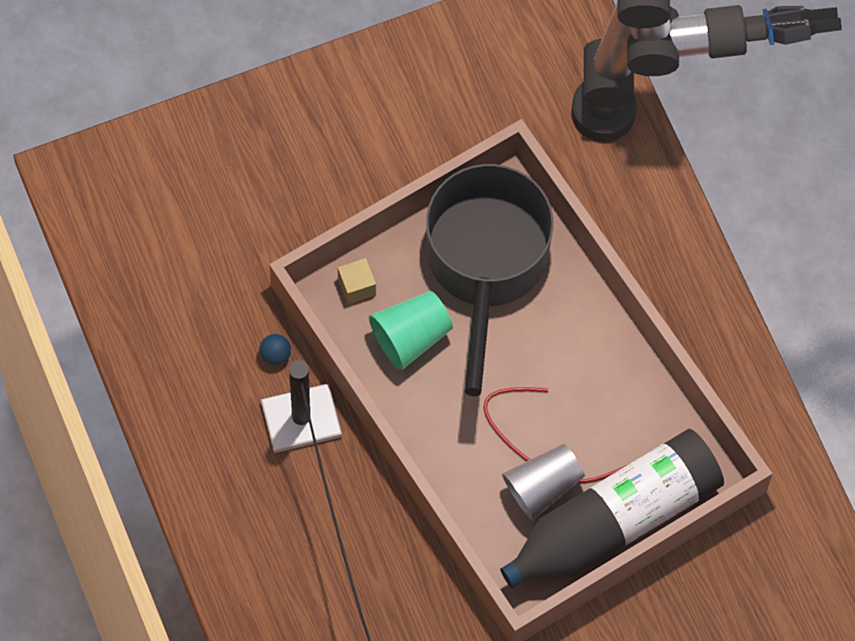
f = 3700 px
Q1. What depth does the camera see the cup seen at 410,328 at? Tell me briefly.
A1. About 4.88 m.

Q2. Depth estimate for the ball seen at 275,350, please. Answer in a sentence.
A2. It's roughly 4.91 m from the lens.

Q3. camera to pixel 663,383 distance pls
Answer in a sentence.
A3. Its depth is about 4.94 m.

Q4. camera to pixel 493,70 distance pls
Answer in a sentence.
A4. The camera is 5.11 m from pixel 493,70.

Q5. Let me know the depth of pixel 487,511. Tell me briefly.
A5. Maybe 4.87 m.

